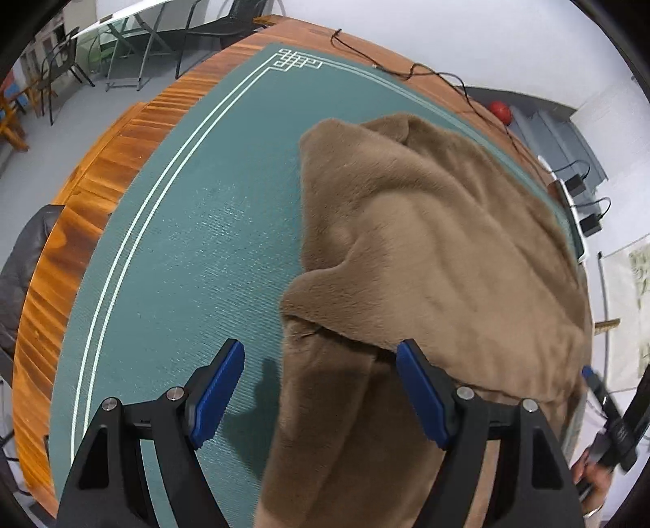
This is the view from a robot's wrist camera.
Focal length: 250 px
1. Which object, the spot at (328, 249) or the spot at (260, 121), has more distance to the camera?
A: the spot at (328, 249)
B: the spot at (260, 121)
B: the spot at (260, 121)
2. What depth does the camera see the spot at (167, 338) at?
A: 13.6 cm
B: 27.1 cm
A: 13.6 cm
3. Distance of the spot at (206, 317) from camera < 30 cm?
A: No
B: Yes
B: Yes
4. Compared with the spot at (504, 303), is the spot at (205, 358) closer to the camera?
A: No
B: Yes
B: Yes
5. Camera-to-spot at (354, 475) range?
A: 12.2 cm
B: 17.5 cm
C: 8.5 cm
A: 12.2 cm
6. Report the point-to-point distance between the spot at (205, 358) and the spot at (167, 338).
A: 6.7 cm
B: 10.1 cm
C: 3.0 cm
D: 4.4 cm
C: 3.0 cm
